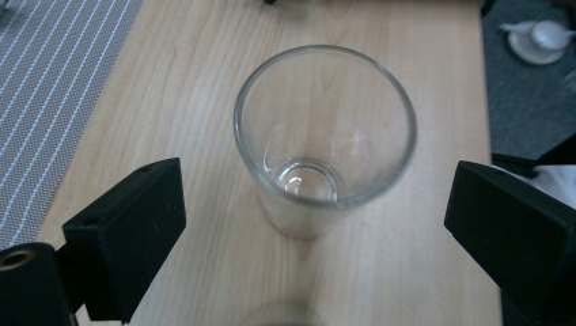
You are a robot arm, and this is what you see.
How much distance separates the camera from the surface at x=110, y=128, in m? 0.221 m
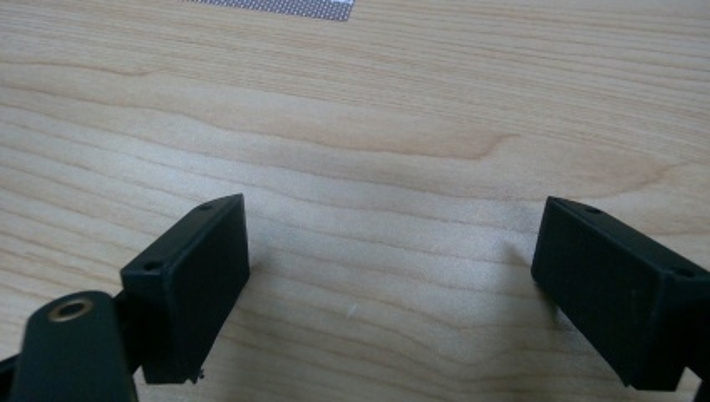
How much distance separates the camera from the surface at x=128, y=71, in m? 0.138 m
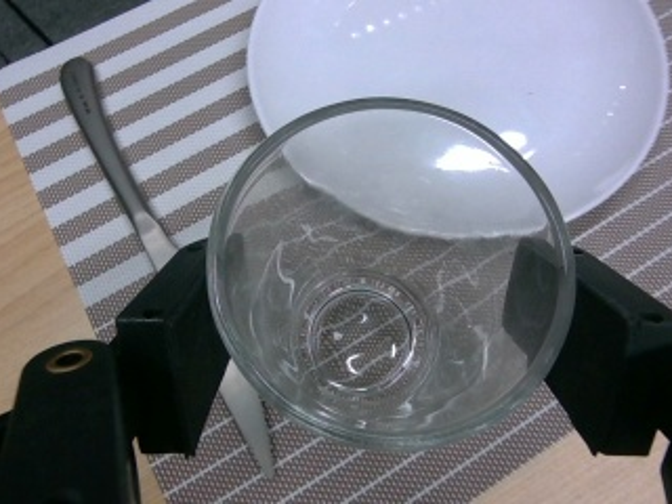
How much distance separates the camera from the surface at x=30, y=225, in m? 0.222 m
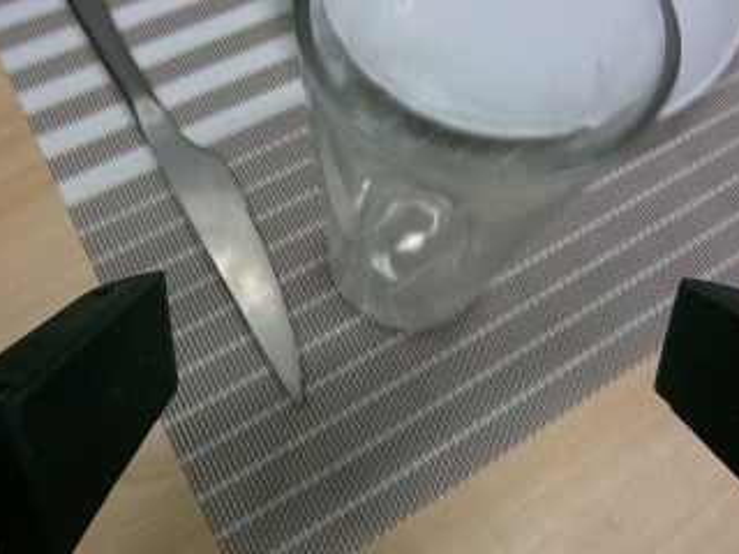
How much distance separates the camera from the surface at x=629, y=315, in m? 0.181 m
